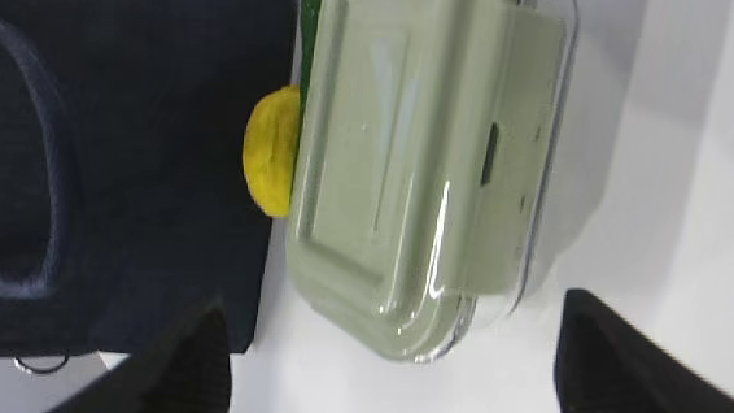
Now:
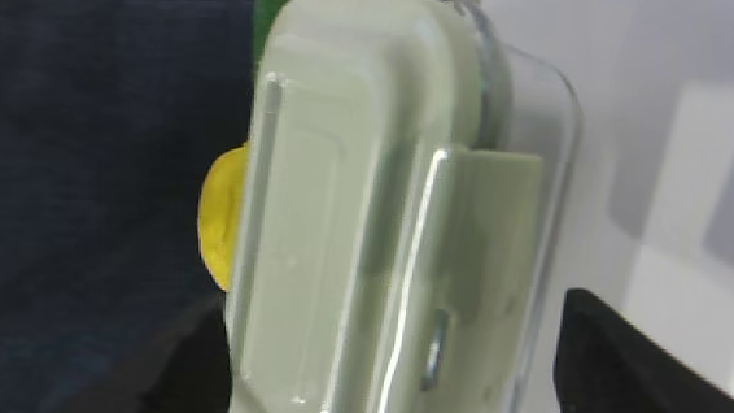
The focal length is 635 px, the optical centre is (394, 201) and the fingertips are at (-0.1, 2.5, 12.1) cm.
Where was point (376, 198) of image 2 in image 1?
[444, 51]
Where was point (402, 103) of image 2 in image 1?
out of view
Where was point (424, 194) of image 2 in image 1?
[481, 41]
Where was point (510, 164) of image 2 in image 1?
[541, 18]
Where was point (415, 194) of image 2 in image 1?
[474, 43]
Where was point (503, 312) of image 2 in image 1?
[534, 137]
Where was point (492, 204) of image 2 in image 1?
[527, 49]
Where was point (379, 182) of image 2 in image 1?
[446, 41]
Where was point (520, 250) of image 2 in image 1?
[544, 91]
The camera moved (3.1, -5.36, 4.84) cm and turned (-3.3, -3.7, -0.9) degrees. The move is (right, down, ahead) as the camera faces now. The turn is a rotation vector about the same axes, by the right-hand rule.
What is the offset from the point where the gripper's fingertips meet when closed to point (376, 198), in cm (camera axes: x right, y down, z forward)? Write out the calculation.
In image 1: (444, 51)
Lens distortion: small
With the camera's turn undone = (444, 51) rotated by (3.3, 3.7, 0.9) degrees = (489, 12)
Shift in y = 12 - 198 = -186 px
Pixels from centre = 12 - 201 = -189 px
Depth = (focal length * move down - pixels from centre * move ahead) / shift = (635 * (-5.36) - (-189) * 4.84) / (-186) = (-3403.6 - (-914.76)) / (-186) = -2488.84 / (-186) = 13.4 cm
Right of the camera = (x - centre x) * depth / focal length = (376 - 394) * 13.4 / 635 = -0.4 cm
Down from the camera = (y - centre y) * depth / focal length = (198 - 201) * 13.4 / 635 = -0.1 cm
From the fingertips = (right, down, depth) - fingertips = (-0.4, -0.1, 13.4) - (-0.1, 2.5, 12.1) = (-0.3, -2.6, 1.3) cm
Between the fingers? no
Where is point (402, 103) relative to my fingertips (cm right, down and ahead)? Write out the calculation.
In image 1: out of view, so can't triangulate
Depth ~ 12.9 cm
Right of the camera = (x - centre x) * depth / focal length = (402 - 394) * 12.9 / 635 = 0.2 cm
Down from the camera = (y - centre y) * depth / focal length = (103 - 201) * 12.9 / 635 = -2.0 cm
From the fingertips = (right, down, depth) - fingertips = (0.2, -2.0, 12.9) - (-0.1, 2.5, 12.1) = (0.3, -4.5, 0.8) cm
Between the fingers? no
